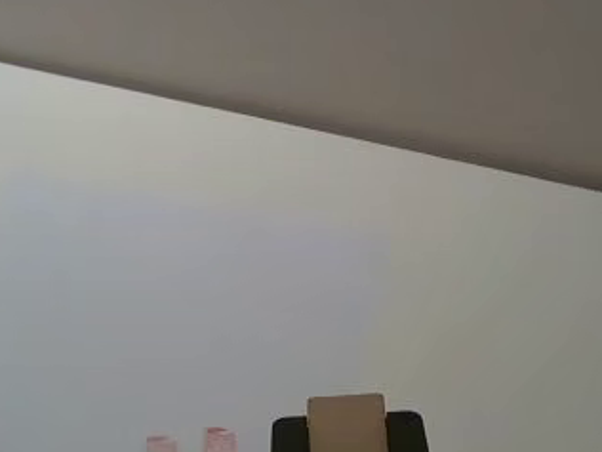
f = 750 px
Estimate the camera's range to the spot at column 145, row 378. 355 millimetres.
Estimate the camera's range to the spot at column 199, row 52. 485 millimetres.
In the actual world, the spot at column 145, row 378 is how far from the spot at column 414, row 325? 136 millimetres.
